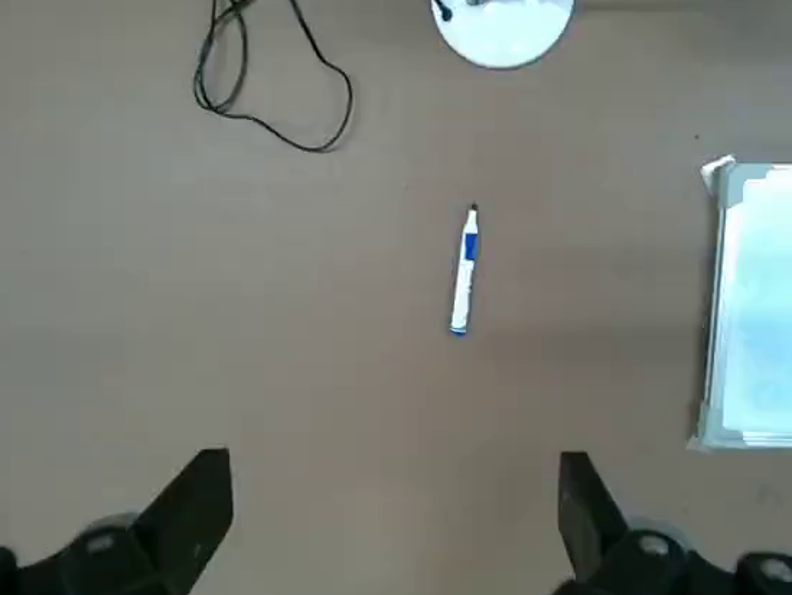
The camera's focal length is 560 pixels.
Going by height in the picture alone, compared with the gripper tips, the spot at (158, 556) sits lower.
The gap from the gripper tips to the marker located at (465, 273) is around 43.4 cm.
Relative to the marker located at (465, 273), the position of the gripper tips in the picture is lower.
